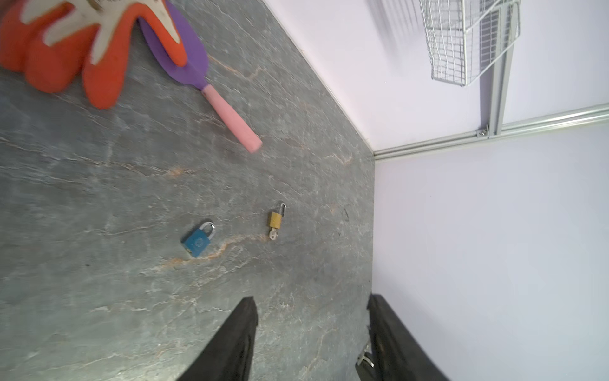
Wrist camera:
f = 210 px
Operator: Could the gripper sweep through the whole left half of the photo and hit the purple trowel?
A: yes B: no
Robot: A
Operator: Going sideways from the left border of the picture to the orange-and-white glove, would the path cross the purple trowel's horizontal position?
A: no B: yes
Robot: A
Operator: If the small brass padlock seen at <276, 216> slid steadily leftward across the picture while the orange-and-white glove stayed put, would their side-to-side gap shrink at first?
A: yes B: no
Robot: A
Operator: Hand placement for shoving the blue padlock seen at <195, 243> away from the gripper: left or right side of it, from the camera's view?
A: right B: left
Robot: A
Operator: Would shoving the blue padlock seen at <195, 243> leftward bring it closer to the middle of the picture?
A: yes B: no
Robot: B
